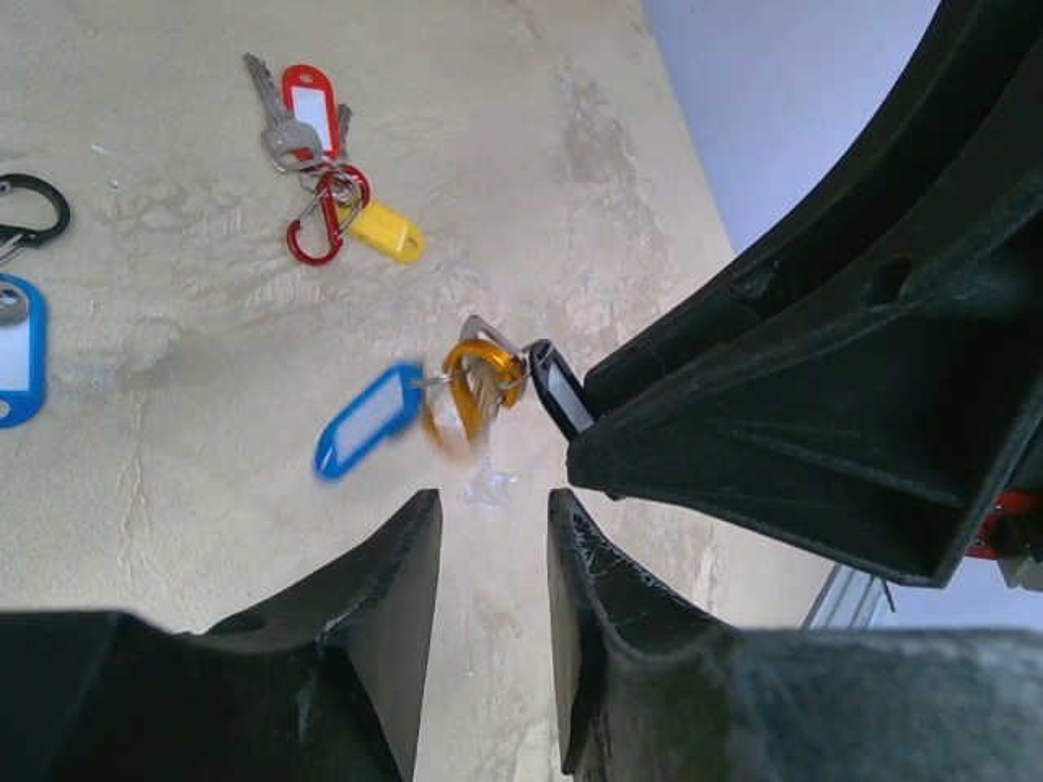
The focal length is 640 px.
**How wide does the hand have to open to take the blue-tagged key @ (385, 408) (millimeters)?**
Best guess: 22 mm.

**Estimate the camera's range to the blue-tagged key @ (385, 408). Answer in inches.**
11.3 in from the camera.

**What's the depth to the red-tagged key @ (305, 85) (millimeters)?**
Roughly 285 mm.

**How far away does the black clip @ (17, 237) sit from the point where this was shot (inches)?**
Looks like 7.8 in.

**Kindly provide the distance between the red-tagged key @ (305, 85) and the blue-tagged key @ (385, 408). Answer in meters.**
Around 0.151 m.

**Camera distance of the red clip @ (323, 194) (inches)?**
Its depth is about 10.9 in.

